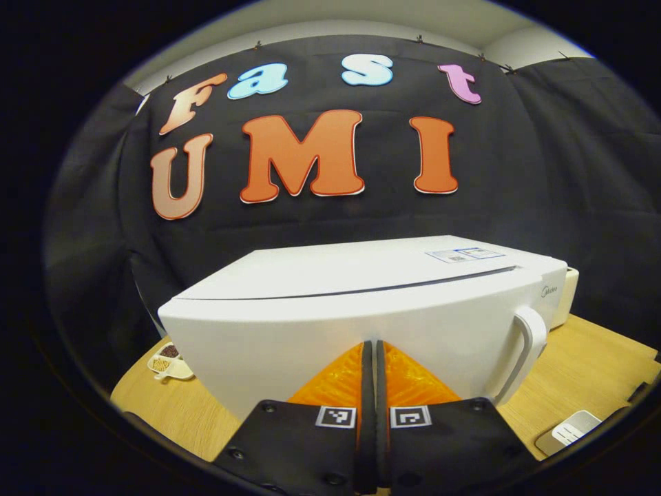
range to pixel (453,375)	14.3 centimeters
range to pixel (383,355)	11.7 centimeters
range to pixel (417,374)	9.4 centimeters
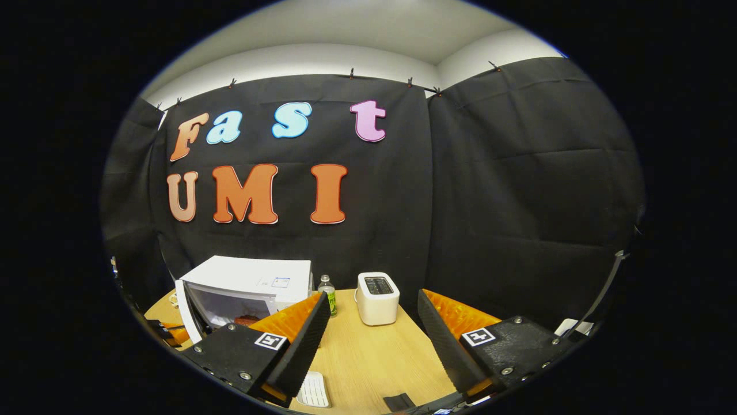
range to pixel (473,242)	77.4 centimeters
range to pixel (523,235)	53.7 centimeters
range to pixel (266,121)	70.8 centimeters
